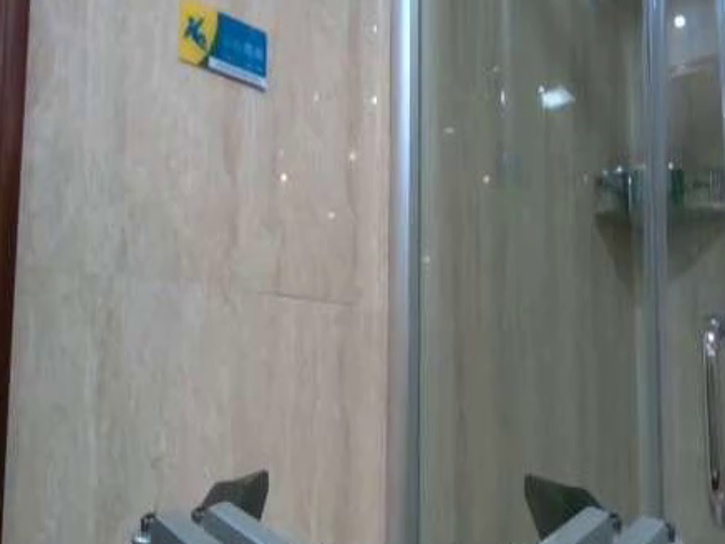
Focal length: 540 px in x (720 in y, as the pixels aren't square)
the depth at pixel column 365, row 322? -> 80.2 cm.
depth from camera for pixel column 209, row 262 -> 66.7 cm.
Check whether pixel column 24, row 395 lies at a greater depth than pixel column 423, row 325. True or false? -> False.
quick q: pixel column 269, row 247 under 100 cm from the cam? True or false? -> True.
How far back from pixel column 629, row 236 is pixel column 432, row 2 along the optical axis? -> 28.0 cm.
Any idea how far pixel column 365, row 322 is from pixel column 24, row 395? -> 43.5 cm.
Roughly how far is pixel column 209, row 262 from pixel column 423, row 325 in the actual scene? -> 31.9 cm.
